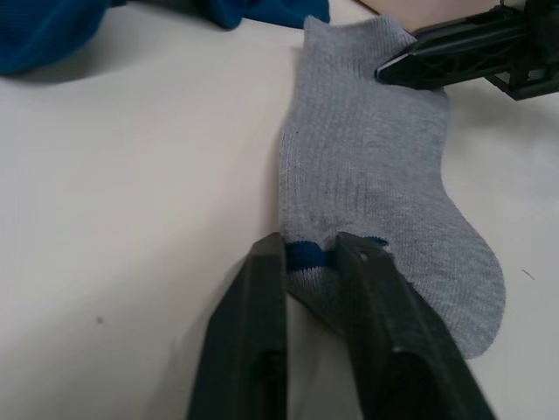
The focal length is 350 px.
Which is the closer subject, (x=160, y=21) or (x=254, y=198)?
(x=254, y=198)

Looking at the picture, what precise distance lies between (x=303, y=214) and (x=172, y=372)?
56 millimetres

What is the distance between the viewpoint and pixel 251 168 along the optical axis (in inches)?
4.78

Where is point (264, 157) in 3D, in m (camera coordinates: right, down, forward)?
(-0.005, -0.018, 0.127)

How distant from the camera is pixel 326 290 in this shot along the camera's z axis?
92 millimetres

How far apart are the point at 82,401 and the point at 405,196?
0.367 ft

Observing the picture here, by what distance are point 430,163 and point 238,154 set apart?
8.2 centimetres

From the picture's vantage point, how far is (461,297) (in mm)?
102

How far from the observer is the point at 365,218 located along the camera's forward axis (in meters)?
0.115

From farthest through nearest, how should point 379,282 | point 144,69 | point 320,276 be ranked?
point 144,69 > point 320,276 > point 379,282

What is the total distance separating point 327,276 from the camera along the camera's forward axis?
3.66 inches

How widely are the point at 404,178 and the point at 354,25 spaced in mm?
105

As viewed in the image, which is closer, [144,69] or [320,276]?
[320,276]

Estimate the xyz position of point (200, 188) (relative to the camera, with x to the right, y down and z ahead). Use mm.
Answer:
(-25, -6, 111)

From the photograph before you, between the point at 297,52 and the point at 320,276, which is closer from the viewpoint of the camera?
the point at 320,276

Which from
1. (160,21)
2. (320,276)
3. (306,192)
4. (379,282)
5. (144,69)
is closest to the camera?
(379,282)

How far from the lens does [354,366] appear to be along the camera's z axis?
7.0 centimetres

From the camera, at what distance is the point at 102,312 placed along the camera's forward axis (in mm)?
80

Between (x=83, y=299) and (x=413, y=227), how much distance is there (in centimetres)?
10.0

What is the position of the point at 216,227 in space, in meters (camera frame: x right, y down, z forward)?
(-0.018, 0.006, 0.103)

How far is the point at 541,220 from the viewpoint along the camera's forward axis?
16.0cm

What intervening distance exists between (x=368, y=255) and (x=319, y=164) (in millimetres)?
53

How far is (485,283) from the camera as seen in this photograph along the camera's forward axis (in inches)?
4.22
